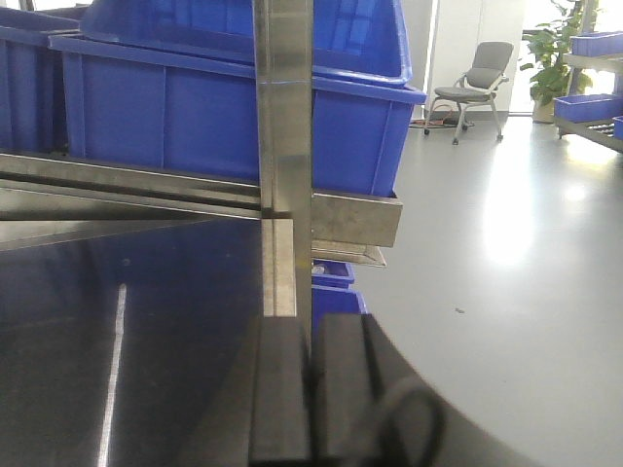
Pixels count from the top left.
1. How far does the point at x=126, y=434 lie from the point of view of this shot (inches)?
11.6 inches
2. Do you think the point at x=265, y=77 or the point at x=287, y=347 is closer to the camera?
the point at x=287, y=347
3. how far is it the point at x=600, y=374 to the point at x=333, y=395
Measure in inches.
62.0 inches
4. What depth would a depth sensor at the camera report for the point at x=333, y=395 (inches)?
3.5 inches
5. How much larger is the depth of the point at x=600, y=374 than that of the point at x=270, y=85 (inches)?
32.3 inches
